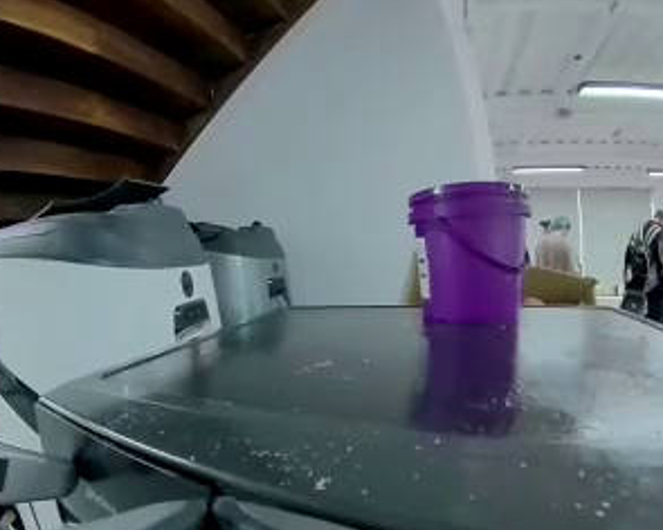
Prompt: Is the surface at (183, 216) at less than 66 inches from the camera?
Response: yes

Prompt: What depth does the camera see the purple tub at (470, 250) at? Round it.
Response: around 45 centimetres

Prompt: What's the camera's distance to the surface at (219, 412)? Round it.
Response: around 17 centimetres

